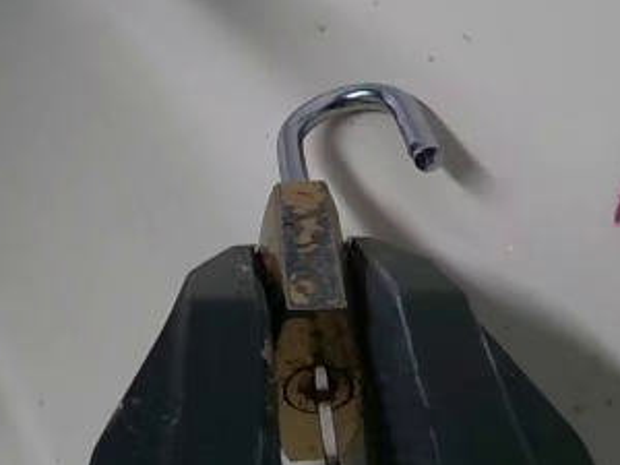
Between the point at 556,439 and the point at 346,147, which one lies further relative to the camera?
the point at 346,147

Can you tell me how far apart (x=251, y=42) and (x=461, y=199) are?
4.6 cm

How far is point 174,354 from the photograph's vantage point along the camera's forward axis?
7.4cm

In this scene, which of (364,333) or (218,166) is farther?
(218,166)

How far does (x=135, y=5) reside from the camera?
149mm

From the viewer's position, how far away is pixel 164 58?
141 mm

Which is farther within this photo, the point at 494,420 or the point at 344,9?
the point at 344,9

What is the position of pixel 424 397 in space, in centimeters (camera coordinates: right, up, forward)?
(0.9, -1.4, 7.0)

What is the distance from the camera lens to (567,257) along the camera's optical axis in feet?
0.331

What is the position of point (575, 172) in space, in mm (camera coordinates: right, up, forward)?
(32, 7, 103)

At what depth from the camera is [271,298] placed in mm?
90

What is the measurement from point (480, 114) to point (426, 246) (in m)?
0.019

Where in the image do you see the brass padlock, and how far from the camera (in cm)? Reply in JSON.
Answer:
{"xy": [304, 286], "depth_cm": 8.8}

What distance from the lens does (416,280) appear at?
3.40 inches

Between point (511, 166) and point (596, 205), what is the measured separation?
1.2cm

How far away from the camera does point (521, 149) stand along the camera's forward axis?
0.107 metres

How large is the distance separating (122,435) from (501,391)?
0.106ft

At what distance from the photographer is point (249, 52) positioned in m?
0.132
